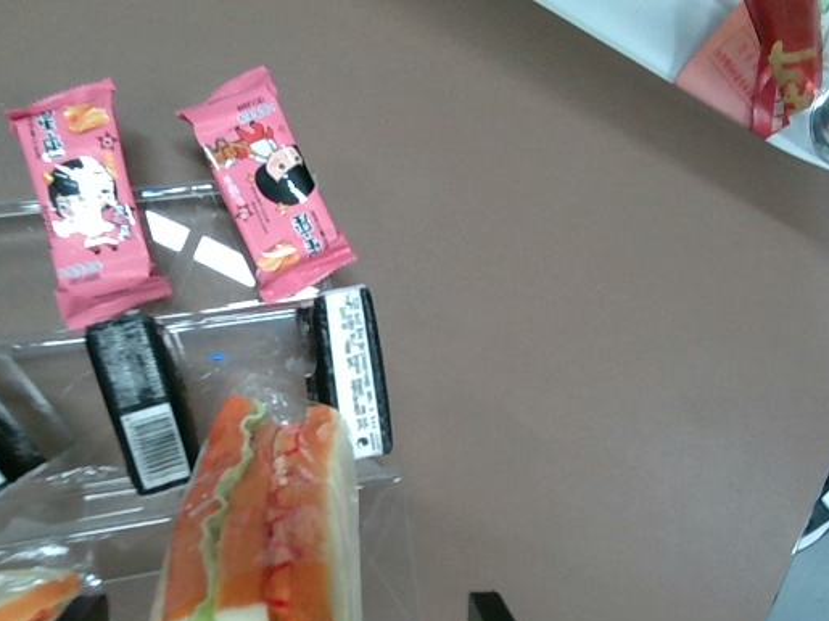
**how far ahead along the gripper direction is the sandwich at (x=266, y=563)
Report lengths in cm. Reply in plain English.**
Around 1.0 cm forward.

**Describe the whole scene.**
Two pink snack packets with cartoon characters, some black packages and wrapped sandwiches sit on and around clear plastic trays at the left. They rest on a plain brown surface that is mostly empty in the middle and on the right. A red packet and part of a white object show in the top right corner.

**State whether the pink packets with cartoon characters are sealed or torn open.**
They look sealed

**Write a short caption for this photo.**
Packaged snacks on a brown surface

